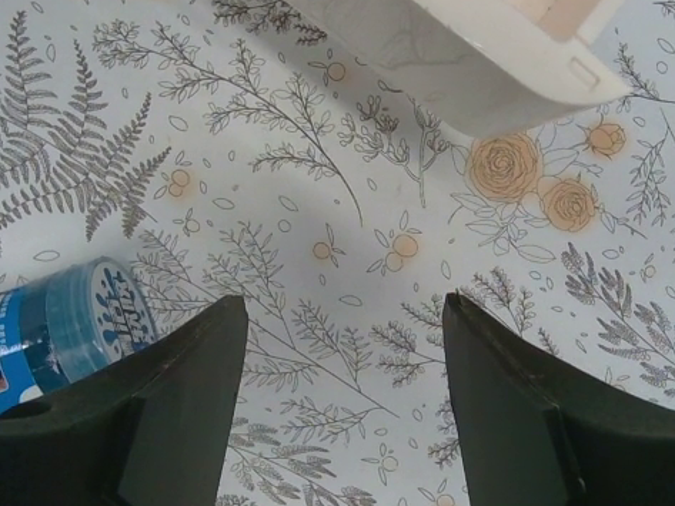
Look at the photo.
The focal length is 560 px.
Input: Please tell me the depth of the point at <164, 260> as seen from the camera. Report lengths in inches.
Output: It's 11.0 inches away.
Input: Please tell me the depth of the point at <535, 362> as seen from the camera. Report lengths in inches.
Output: It's 3.8 inches away.
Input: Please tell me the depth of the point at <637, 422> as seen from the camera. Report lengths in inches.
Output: It's 2.6 inches away.
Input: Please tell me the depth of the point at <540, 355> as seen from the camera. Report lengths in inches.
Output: It's 3.9 inches away.
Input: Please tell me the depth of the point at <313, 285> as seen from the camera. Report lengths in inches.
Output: It's 11.2 inches away.
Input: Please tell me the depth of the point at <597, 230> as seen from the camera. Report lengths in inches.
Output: It's 11.4 inches away.
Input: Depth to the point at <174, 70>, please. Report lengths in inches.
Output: 10.8 inches, roughly.
